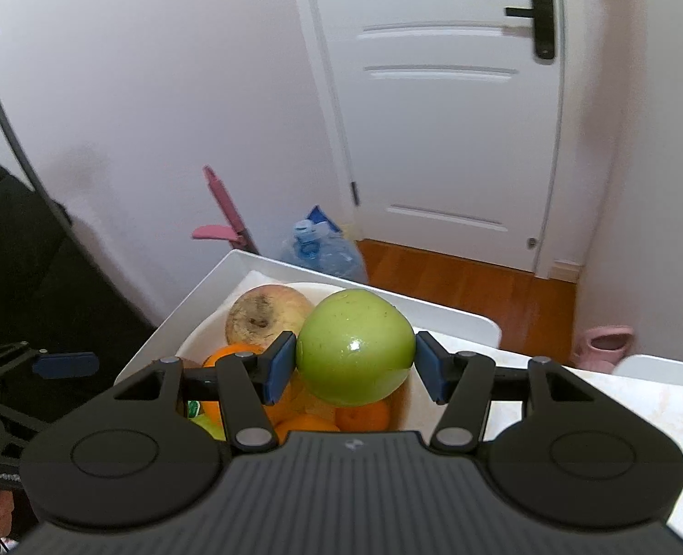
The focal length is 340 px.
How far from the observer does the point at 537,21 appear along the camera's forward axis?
0.58m

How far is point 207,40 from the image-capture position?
2.191 ft

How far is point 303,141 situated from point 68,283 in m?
0.90

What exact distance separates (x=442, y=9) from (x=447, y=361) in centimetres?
101.7

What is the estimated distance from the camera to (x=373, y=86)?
1.01 metres

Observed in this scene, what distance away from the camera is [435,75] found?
0.88 metres

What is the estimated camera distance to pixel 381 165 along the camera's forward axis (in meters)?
1.23

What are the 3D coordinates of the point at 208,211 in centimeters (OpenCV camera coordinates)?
(-35.9, -17.4, 85.8)

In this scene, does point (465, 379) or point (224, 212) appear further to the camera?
point (224, 212)

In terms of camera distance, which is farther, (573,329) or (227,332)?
(573,329)

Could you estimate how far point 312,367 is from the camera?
0.409ft

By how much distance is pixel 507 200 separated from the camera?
3.479 feet

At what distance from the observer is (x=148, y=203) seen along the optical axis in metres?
0.69

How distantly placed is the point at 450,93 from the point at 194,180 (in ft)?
2.57

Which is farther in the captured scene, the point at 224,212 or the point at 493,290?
the point at 493,290

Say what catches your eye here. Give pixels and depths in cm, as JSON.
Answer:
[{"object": "bowl", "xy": [403, 402], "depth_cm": 21.3}]

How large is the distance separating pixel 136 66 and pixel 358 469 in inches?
32.67

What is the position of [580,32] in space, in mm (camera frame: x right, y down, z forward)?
(622, -628, 543)
